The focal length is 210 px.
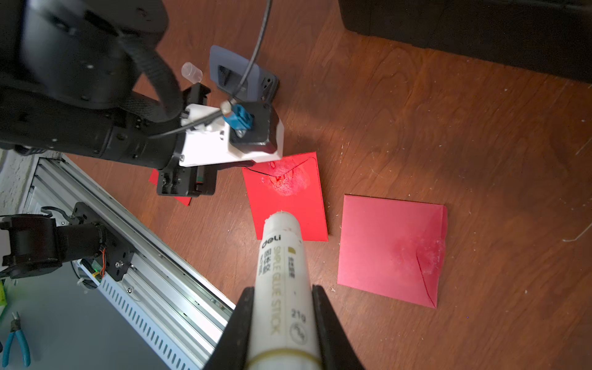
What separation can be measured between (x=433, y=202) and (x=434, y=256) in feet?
0.194

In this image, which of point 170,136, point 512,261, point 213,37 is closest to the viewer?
point 170,136

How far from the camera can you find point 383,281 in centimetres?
26.6

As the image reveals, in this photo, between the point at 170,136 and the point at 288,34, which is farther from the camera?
the point at 288,34

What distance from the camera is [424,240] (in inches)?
9.69

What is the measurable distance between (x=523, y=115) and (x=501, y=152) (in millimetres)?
39

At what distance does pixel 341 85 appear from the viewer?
0.281 metres

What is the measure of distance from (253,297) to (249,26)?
355 millimetres

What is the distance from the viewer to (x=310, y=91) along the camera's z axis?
0.977 ft

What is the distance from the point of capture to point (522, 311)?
228 millimetres

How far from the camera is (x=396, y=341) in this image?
0.280 meters

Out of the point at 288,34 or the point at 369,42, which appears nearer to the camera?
the point at 369,42

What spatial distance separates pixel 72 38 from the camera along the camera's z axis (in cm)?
12.3

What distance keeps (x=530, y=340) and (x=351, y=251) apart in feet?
0.658

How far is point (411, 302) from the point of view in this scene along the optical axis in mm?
257

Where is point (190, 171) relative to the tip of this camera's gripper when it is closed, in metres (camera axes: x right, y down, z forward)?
(-0.101, -0.061, 0.125)

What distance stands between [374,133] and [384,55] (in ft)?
0.297

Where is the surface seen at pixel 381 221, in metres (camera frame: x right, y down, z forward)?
(0.122, 0.047, 0.264)

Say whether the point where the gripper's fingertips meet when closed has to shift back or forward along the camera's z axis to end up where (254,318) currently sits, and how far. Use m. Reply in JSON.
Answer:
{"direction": "back", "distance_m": 0.025}

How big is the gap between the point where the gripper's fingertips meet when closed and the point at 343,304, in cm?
25.1

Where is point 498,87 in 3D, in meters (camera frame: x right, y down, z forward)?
(0.230, -0.094, 0.224)

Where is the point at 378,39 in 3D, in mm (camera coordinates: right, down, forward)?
(117, -166, 261)

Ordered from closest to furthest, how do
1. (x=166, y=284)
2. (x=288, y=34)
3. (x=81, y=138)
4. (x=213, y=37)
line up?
1. (x=81, y=138)
2. (x=288, y=34)
3. (x=213, y=37)
4. (x=166, y=284)

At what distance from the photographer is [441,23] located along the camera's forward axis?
208mm

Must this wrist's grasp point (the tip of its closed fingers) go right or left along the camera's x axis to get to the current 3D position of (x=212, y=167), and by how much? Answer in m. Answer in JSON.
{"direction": "left", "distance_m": 0.084}

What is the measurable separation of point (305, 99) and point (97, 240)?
465 millimetres
